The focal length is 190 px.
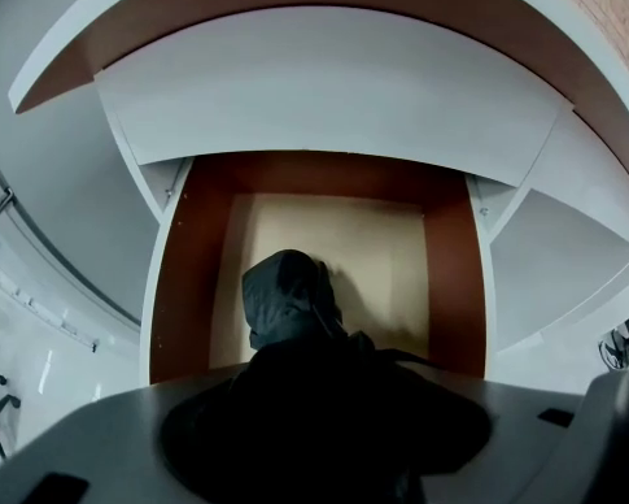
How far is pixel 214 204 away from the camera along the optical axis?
22.2cm

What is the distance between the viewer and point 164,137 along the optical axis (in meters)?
0.107

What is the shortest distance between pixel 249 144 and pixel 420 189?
0.684 ft

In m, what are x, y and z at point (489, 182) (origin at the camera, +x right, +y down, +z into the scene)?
(0.159, -0.067, 0.138)

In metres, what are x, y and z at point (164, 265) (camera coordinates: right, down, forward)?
(-0.130, 0.010, 0.147)

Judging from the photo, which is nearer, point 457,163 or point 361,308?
point 457,163

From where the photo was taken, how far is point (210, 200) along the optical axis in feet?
0.696

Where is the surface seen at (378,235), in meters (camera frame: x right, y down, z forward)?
(0.083, -0.022, 0.248)

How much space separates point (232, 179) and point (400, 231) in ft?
0.757

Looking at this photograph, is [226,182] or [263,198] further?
[263,198]

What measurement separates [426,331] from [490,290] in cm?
10.7

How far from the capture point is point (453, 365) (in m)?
0.151

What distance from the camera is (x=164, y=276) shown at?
14.7 cm

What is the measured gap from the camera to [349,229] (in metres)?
0.252

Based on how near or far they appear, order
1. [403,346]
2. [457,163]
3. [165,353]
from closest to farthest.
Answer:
[457,163] < [165,353] < [403,346]

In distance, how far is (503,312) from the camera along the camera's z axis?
26.2 cm

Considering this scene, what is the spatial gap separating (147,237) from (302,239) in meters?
0.354

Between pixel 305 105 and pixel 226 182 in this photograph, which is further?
pixel 226 182

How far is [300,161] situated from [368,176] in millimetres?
82

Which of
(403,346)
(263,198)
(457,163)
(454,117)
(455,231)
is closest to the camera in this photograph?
(454,117)

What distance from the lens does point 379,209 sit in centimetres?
25.9

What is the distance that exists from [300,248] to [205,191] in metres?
0.129

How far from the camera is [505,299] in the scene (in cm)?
27.2
